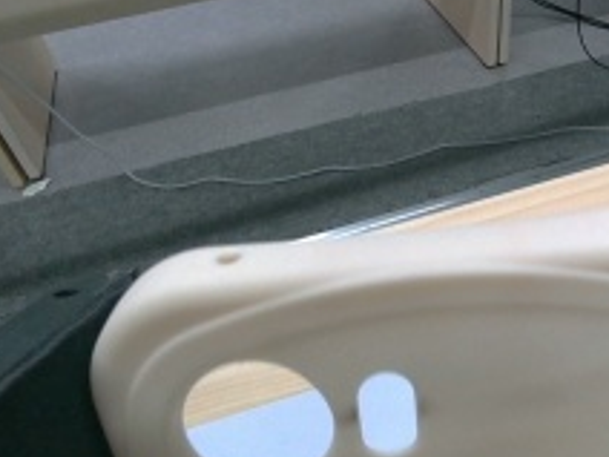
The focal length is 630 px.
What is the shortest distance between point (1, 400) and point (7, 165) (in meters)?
1.67

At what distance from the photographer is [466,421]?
7.5 centimetres

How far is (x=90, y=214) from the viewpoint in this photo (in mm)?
1525

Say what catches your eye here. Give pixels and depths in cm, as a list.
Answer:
- cream phone case (486, 329): 7.0 cm

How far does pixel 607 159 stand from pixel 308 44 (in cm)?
99.5

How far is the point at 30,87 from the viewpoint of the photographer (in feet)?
5.66

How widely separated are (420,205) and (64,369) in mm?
1297

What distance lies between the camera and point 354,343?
0.07 meters

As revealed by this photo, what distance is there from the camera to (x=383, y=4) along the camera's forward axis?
206.1 cm

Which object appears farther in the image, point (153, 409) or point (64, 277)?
point (64, 277)

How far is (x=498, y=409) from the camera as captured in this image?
74 millimetres

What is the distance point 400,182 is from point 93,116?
3.056 feet

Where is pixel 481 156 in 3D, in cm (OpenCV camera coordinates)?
(41.2, -16.7, 141.1)

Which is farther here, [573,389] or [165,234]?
[165,234]

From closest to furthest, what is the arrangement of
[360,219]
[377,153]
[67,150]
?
[360,219]
[377,153]
[67,150]

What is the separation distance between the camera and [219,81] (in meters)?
1.87

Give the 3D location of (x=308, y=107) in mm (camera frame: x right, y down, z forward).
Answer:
(18, -320, 1684)

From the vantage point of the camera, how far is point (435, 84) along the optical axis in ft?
5.44
